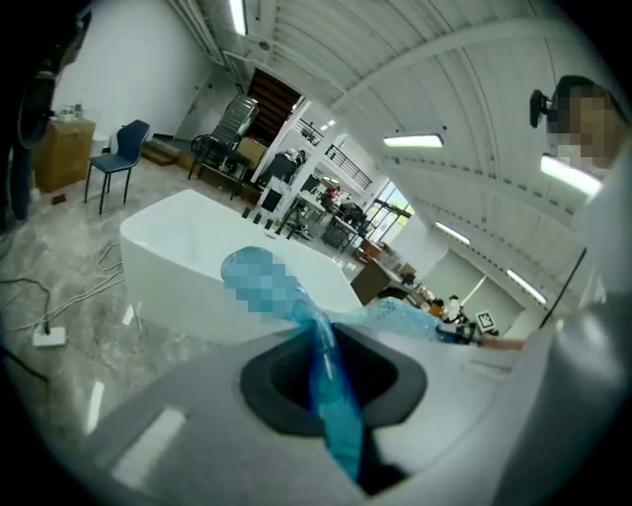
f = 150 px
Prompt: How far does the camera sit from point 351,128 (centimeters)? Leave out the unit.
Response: 345.0

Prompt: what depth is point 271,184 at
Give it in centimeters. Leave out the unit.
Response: 319.1

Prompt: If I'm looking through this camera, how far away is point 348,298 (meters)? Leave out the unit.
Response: 1.361

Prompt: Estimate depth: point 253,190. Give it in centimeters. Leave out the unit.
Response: 361.3

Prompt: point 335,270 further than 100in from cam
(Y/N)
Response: N

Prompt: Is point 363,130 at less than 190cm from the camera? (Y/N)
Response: N

